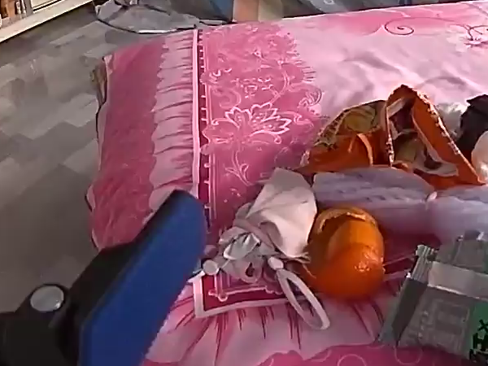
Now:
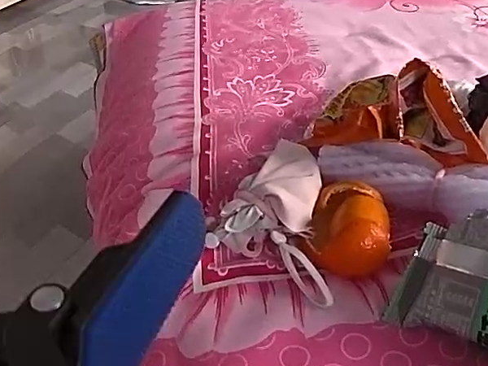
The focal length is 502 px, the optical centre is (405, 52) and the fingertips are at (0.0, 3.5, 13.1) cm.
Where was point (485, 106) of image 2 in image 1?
[478, 127]
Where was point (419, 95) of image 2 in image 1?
[408, 120]
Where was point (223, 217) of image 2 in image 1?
[221, 245]
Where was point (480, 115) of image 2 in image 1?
[472, 137]
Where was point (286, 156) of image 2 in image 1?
[281, 184]
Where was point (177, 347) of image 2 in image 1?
out of view
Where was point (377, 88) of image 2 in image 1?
[370, 114]
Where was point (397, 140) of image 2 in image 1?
[389, 165]
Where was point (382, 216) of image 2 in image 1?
[376, 240]
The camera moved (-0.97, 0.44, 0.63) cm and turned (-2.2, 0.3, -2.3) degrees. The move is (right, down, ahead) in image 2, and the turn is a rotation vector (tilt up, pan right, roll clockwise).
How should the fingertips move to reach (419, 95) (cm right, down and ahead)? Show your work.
Match in image 1: (408, 120)
Lens distortion: small
Without the rotation = (408, 120) rotated by (2.2, -0.3, 2.3) degrees = (403, 100)
Parallax in x = 403 - 419 = -16 px
Pixels from centre = 403 - 405 = -2 px
Depth = (focal length * move right - pixels from centre * move ahead) / parallax = (502 * (-0.97) - (-2) * 0.63) / (-16) = (-486.94 - (-1.26)) / (-16) = -485.68 / (-16) = 30.4 cm
Right of the camera = (x - centre x) * depth / focal length = (419 - 405) * 30.4 / 502 = 0.8 cm
Down from the camera = (y - centre y) * depth / focal length = (95 - 52) * 30.4 / 502 = 2.6 cm
From the fingertips = (right, down, depth) - fingertips = (0.8, 2.6, 30.4) - (0.0, 3.5, 13.1) = (0.8, -0.9, 17.3) cm
Is that point where the fingertips would close? no
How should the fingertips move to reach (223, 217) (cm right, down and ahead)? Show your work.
Match in image 1: (221, 245)
Lens distortion: too large to triangulate
Depth by eye ~ 26.5 cm
Right of the camera ~ -10.5 cm
Down from the camera ~ 9.5 cm
From the fingertips = (right, down, depth) - fingertips = (-10.5, 9.5, 26.5) - (0.0, 3.5, 13.1) = (-10.5, 6.0, 13.4) cm
Is that point where the fingertips would close? no
